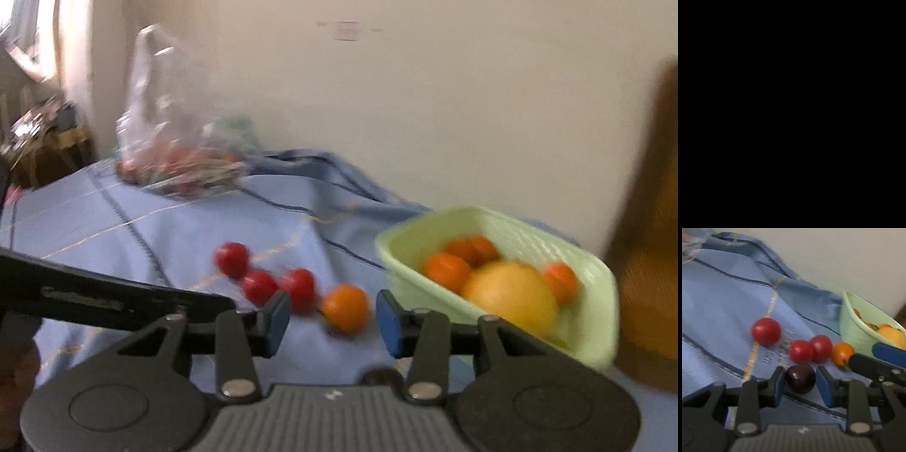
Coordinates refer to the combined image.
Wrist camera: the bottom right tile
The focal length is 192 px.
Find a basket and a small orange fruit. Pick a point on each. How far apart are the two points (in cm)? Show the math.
Basket: at (852, 327), depth ≈ 25.9 cm
Small orange fruit: at (843, 353), depth ≈ 21.9 cm
Offset across the image ≈ 3.8 cm
Depth offset = 25.9 − 21.9 = 4.0 cm
Total distance = √(offset across the image² + depth offset²) = √(3.8² + 4.0²) = 5.5 cm
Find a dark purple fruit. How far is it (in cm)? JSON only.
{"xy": [800, 378], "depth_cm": 14.8}
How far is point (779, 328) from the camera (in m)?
0.193
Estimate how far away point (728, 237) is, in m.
0.314
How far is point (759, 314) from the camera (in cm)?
23.3
